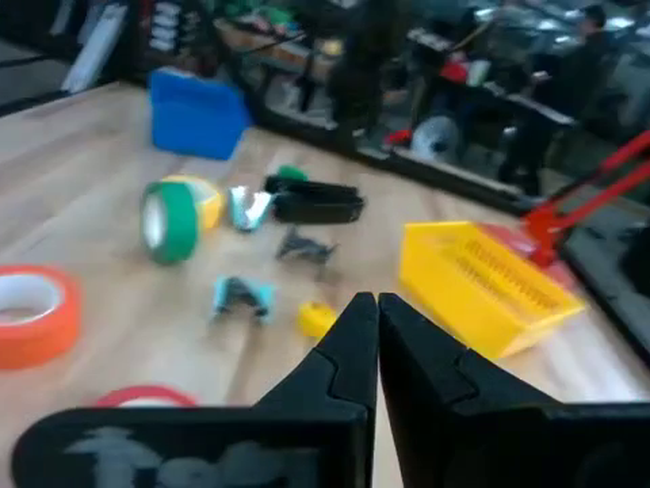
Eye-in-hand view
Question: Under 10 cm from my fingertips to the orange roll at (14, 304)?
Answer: No

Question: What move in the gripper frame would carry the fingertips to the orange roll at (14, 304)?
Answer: Left by 20.9 cm, down by 7.1 cm and forward by 13.6 cm

